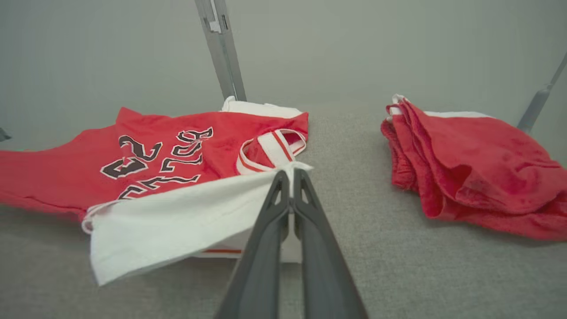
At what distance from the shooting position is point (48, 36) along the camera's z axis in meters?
0.603

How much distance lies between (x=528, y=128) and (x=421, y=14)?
60.5 cm

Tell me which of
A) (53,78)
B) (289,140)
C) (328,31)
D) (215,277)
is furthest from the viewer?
(53,78)

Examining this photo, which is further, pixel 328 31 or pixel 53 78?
pixel 53 78

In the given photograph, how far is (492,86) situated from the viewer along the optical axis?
2.141ft

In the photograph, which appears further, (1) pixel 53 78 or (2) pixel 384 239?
(1) pixel 53 78

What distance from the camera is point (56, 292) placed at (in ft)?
0.559

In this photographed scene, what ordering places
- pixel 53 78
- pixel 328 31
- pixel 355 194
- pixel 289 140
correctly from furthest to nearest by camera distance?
pixel 53 78 → pixel 328 31 → pixel 289 140 → pixel 355 194

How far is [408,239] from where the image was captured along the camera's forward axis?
7.13 inches

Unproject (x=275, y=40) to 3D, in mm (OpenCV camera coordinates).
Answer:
(-24, -334, 612)

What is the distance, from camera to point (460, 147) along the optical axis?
187 millimetres

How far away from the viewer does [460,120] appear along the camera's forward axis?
0.252m

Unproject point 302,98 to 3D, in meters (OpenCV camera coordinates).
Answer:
(0.062, -0.197, 0.715)

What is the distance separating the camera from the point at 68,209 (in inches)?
8.57

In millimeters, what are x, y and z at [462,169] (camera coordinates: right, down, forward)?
(136, 8, 164)

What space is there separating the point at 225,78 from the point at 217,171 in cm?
52.4

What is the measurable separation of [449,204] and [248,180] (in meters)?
0.161

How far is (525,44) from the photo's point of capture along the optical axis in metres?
0.574

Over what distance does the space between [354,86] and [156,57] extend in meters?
0.606

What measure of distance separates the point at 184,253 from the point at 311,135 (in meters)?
0.232

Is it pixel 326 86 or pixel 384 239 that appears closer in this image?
pixel 384 239

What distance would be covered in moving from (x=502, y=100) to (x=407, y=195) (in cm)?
78.2

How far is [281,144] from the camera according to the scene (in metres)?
0.226
